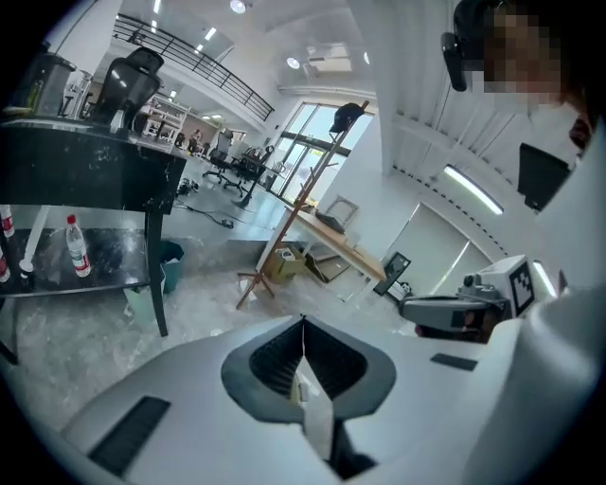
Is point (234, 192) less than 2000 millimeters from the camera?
No.

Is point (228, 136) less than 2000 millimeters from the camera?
No.

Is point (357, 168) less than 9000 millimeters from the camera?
Yes.

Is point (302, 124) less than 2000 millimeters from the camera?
No.

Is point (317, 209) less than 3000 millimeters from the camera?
No.

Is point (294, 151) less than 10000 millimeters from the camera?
Yes.

